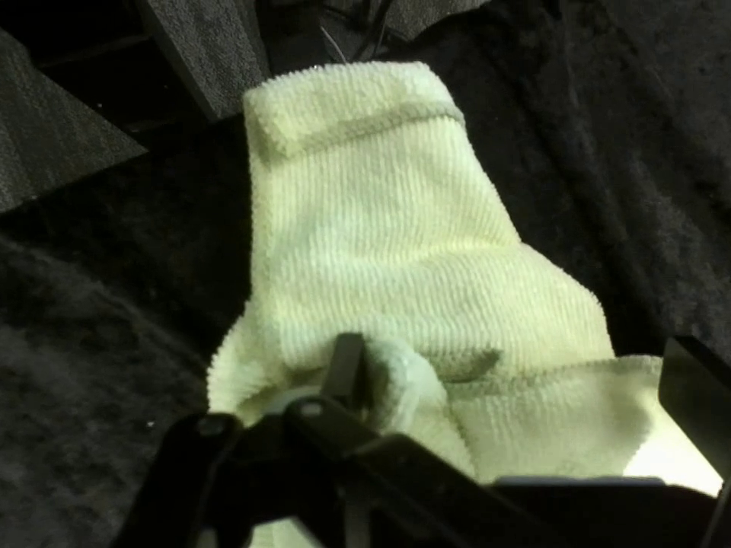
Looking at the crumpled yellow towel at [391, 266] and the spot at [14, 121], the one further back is the spot at [14, 121].
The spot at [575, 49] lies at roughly 0.190 metres from the camera.
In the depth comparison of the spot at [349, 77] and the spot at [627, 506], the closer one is the spot at [627, 506].
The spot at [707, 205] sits 0.196 metres from the camera.
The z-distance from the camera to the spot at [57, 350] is 0.181 metres.
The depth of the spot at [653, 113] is 0.193 metres.
